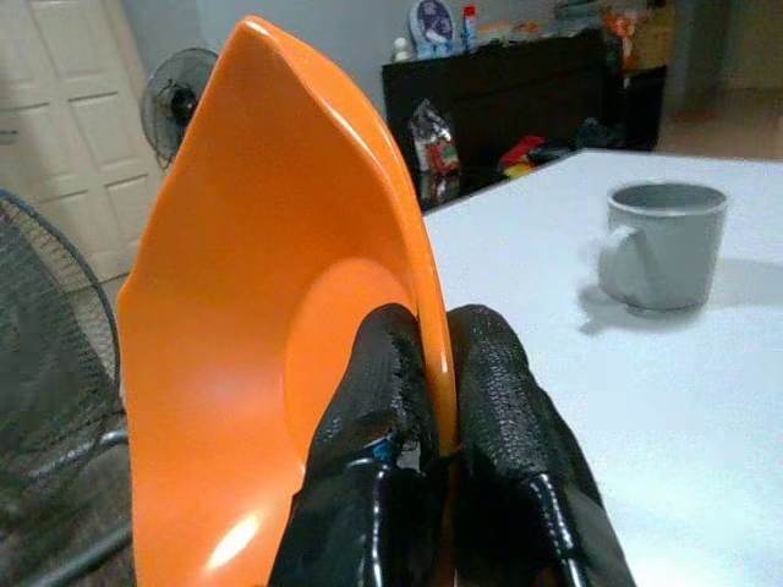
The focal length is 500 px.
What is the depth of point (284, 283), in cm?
17.4
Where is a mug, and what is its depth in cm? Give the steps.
Pixel: (660, 243)
Endpoints: (607, 236), (717, 254)
Apparent size = sqrt((717 - 607)^2 + (254 - 236)^2) = 111 px
Real size ≈ 7.9 cm
Distance from the camera = focal length * real size / apparent size = 500 * 7.9 / 111 = 35.6 cm
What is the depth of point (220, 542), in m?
0.180
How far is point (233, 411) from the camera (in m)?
0.193
